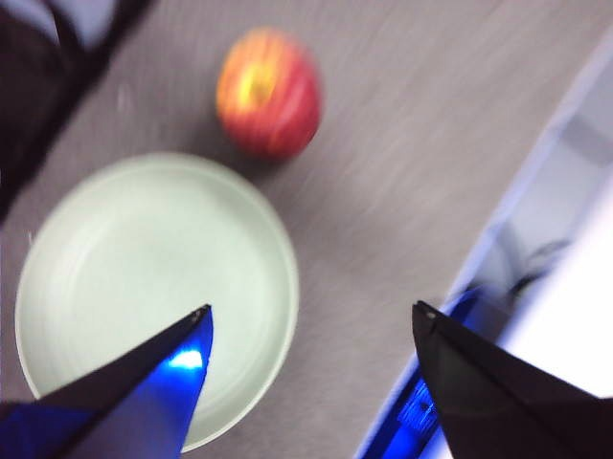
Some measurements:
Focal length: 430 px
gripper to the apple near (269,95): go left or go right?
Left.
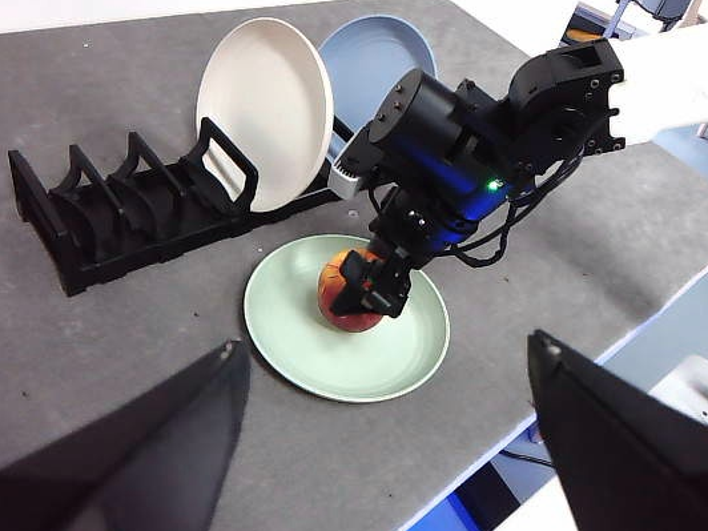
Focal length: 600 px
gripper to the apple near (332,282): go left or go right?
Left.
